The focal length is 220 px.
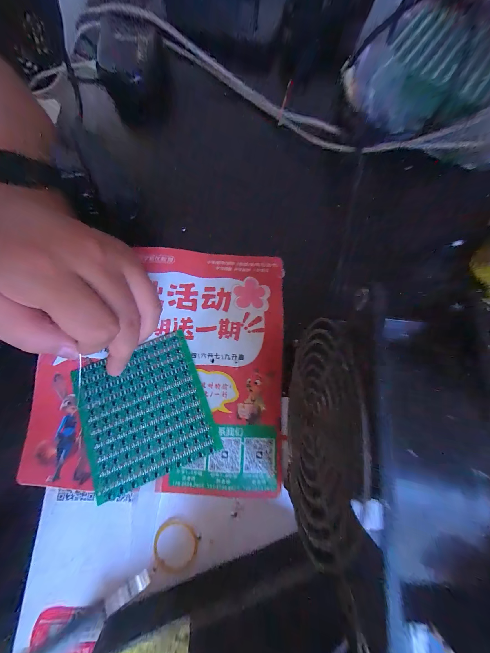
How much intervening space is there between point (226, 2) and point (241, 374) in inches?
16.12

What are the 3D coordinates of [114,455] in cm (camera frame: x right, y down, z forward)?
(-9.8, 9.7, 16.4)

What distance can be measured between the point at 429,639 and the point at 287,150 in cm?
43.0

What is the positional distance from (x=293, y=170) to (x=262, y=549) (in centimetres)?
37.1

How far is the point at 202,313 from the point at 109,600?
215 millimetres

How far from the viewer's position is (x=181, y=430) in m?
0.17

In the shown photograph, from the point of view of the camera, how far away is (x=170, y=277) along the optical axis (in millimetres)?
197

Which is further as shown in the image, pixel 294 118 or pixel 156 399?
pixel 294 118

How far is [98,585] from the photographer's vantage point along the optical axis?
0.512 feet

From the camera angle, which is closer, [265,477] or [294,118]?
[265,477]

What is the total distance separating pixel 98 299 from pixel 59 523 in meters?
0.17

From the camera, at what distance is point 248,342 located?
18.5 cm

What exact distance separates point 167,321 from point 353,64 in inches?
11.60

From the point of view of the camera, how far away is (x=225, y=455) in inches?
6.56

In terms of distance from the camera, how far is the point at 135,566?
0.517 feet

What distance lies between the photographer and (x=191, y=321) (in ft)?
0.63

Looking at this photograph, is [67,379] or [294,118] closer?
[67,379]

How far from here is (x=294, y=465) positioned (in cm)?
16.9

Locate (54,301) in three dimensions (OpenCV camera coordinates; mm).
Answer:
(-101, -13, 116)

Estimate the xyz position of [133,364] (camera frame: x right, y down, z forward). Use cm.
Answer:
(-9.2, 3.1, 18.2)

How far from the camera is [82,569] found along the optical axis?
0.16 metres
